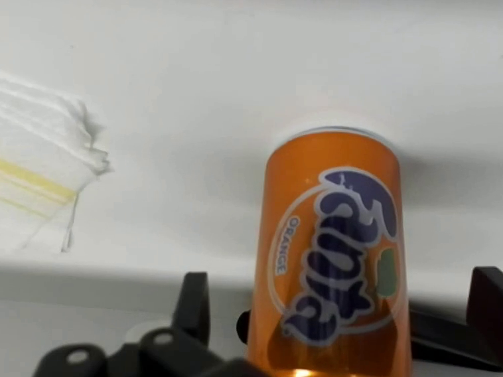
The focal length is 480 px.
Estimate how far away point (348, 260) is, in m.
0.166
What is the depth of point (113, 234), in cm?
29.3
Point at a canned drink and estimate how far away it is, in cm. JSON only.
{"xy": [338, 252], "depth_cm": 16.7}
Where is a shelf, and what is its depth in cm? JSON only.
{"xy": [190, 186], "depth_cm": 23.8}
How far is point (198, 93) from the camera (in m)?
0.181
